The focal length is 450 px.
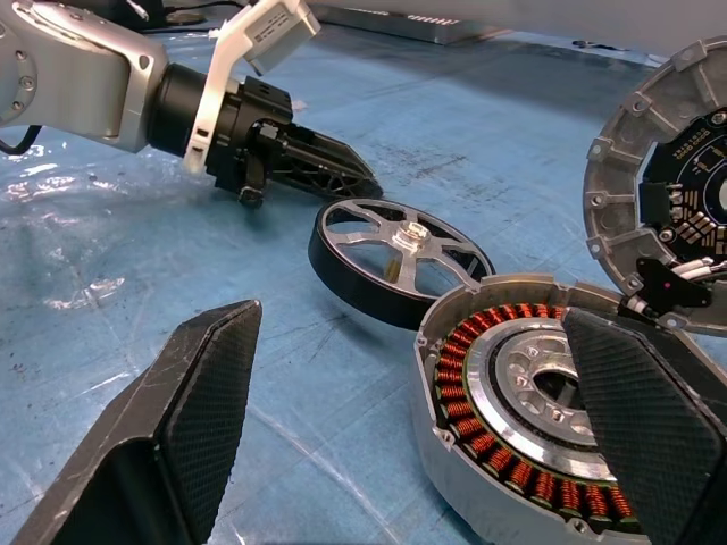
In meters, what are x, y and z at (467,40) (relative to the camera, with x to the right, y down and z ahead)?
(0.189, -0.407, 0.768)

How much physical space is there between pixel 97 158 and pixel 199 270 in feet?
0.583

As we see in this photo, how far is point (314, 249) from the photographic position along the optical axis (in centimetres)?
18.6

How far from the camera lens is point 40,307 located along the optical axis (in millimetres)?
203

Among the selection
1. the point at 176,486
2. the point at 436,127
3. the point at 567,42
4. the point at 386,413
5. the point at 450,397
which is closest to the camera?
the point at 176,486

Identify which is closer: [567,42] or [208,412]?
[208,412]

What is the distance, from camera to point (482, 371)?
138 mm

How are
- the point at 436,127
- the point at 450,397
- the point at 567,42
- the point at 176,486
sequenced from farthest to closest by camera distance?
the point at 567,42
the point at 436,127
the point at 450,397
the point at 176,486

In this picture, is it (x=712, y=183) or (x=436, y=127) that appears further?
(x=436, y=127)

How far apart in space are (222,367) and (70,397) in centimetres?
12.5

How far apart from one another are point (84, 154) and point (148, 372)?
1.113 feet

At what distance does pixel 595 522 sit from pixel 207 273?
0.619 feet

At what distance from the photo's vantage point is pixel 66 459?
144 mm

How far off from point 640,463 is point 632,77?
62.0cm

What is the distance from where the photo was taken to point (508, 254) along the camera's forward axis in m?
0.238

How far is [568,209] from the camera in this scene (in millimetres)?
275

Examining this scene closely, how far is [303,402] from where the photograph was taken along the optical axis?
0.164 m

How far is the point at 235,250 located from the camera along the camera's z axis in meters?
0.241

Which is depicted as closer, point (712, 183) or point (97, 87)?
point (712, 183)

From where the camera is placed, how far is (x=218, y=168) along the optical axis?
0.829 feet

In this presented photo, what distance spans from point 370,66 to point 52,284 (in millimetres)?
499

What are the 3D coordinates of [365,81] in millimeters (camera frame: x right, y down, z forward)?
(8, -232, 532)

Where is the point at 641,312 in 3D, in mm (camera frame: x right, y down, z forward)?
(98, 13, 153)
